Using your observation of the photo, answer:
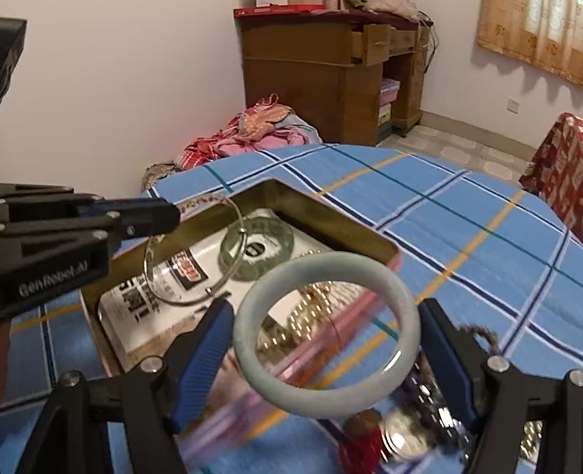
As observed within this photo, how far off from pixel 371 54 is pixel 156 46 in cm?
83.3

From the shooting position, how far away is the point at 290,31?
1.040 meters

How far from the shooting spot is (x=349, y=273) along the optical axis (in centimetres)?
13.0

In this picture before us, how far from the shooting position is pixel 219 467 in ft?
0.449

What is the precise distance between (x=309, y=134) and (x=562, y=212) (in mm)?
962

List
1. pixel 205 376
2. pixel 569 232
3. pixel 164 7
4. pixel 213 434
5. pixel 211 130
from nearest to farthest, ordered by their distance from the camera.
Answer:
1. pixel 205 376
2. pixel 213 434
3. pixel 569 232
4. pixel 164 7
5. pixel 211 130

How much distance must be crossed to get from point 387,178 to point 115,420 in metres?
0.339

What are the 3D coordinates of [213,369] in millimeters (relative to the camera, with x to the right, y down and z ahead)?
(-27, 44, 94)

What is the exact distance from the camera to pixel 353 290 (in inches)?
8.92

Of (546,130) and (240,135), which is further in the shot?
(546,130)

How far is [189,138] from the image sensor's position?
1.257m

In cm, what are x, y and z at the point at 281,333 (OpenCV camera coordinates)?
(-0.8, 6.7, 20.6)

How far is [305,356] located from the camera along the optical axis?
0.154 meters

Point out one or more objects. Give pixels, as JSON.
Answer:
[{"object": "pale jade bangle", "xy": [330, 402]}, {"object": "silver wire bangle", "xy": [191, 262]}]

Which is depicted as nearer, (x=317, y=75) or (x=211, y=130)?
(x=317, y=75)

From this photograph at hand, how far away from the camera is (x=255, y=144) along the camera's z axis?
3.812 feet

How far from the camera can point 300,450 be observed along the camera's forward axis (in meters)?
0.145

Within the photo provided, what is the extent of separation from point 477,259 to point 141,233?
0.260m
